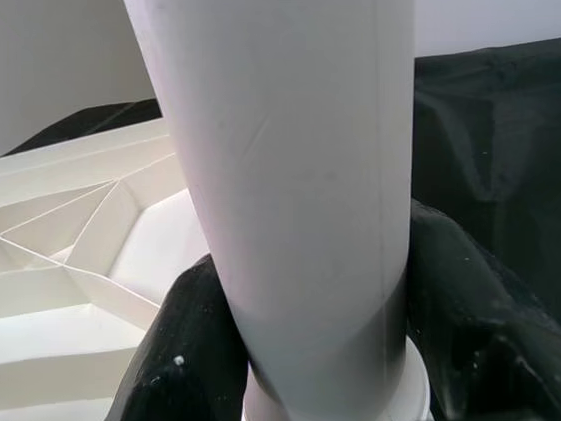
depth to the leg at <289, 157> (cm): 5.4
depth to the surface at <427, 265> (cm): 6.6
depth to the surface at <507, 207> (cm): 31.2
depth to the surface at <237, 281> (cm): 6.4
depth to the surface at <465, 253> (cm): 6.5
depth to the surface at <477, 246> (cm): 6.9
